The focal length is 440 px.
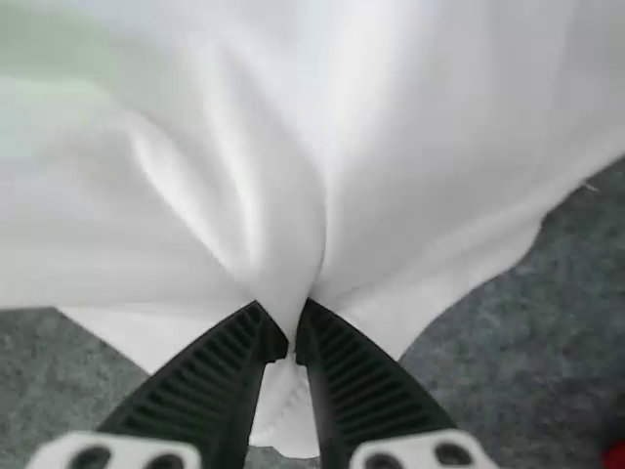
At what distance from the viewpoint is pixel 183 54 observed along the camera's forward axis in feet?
0.377

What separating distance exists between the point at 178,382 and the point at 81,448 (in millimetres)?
23

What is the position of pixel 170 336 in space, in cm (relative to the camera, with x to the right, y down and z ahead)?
(-5.4, 3.6, 15.9)

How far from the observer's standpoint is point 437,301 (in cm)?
14.9

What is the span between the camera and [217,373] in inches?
3.77

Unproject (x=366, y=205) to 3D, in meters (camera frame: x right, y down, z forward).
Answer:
(0.013, -0.009, 0.131)

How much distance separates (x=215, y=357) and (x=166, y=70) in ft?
0.247

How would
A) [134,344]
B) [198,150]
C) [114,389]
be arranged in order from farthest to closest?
[114,389], [134,344], [198,150]

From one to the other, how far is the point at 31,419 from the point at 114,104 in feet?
0.537

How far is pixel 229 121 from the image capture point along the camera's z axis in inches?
4.76

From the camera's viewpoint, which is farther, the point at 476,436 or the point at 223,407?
the point at 476,436

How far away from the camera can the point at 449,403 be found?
0.184 meters

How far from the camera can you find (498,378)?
17.5 cm

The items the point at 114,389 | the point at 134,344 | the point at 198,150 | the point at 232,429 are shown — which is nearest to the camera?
the point at 232,429

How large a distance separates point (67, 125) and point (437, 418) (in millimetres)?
119

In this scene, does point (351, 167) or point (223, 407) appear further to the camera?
point (351, 167)

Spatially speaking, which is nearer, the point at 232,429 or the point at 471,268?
the point at 232,429

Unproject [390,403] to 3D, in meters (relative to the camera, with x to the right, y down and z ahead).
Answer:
(0.014, 0.034, 0.088)

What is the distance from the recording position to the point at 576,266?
0.145 m

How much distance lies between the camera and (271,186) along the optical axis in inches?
5.04

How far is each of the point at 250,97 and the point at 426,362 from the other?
4.63 inches

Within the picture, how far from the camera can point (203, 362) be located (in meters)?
0.098

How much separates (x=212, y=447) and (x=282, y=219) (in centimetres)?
6.9
